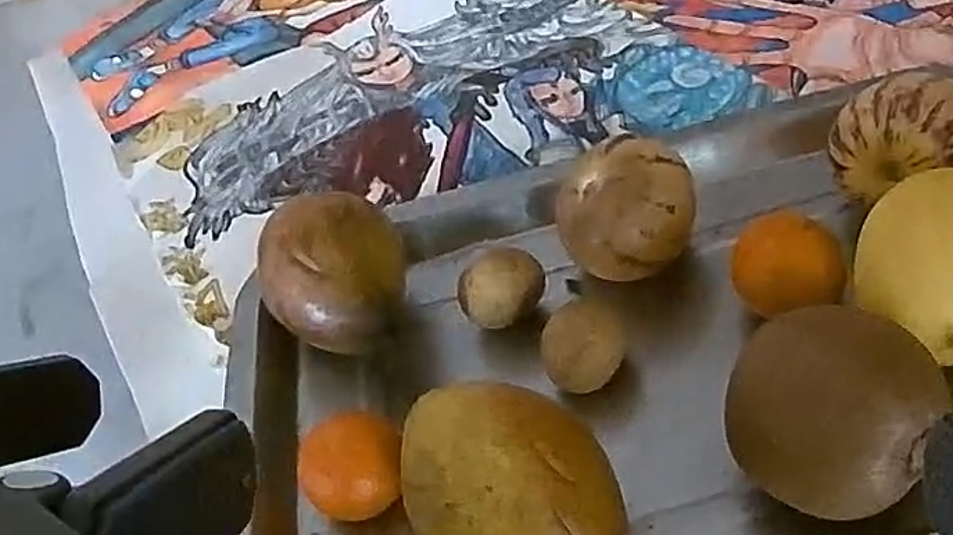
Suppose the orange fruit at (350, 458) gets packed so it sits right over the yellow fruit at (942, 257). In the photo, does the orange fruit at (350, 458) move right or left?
right
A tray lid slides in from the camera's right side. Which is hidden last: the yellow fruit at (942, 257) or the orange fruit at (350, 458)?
the orange fruit
